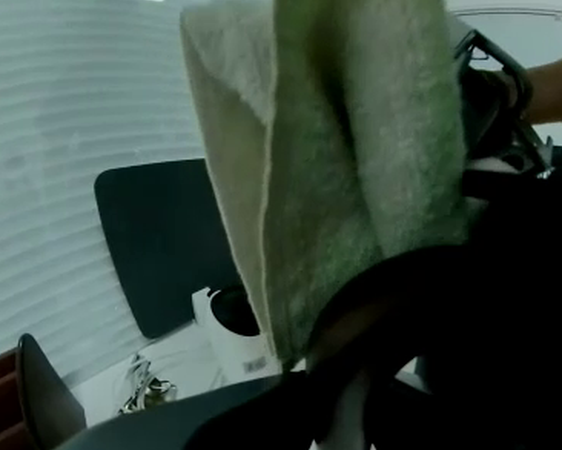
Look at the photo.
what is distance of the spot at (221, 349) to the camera The spot at (221, 349) has a depth from the camera of 21.9 centimetres.
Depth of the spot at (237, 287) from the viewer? Measured from the camera, the spot at (237, 287) is 24.7 centimetres away.
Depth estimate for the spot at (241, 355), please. Seen from the camera, the spot at (241, 355) lies at a depth of 21.5 centimetres.
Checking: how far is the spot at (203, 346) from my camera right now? Relative to the camera, the spot at (203, 346) sits at a depth of 31.5 centimetres.
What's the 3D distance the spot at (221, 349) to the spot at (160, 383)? Taking depth into account, the spot at (221, 349) and the spot at (160, 383) are 11.5 centimetres apart.
